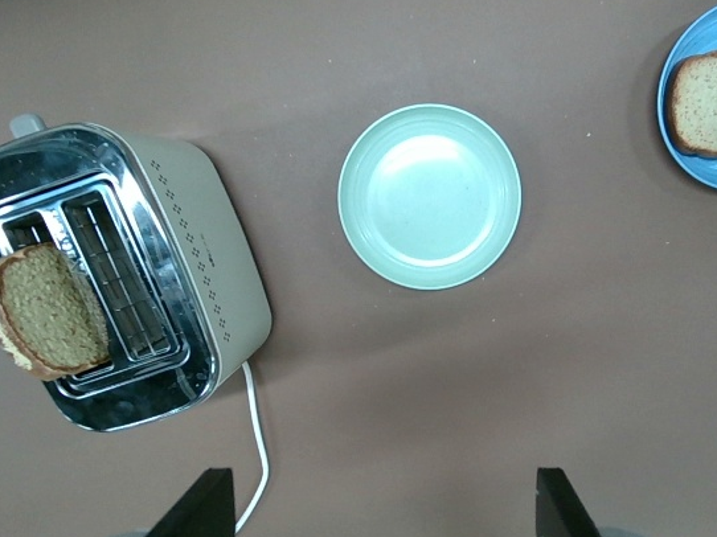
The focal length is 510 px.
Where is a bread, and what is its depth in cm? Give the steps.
Position in the image: (49, 322)
Opposite edges: (15, 251), (73, 374)
Span in pixels = √((73 − 15)² + (374 − 251)²) = 136 px
Real span ≈ 10.4 cm
Depth = focal length × real span ÷ span in pixels = 510 × 10.4 ÷ 136 = 39.0 cm
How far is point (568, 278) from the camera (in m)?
0.60
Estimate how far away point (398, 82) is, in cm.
55.9
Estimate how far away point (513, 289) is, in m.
0.60
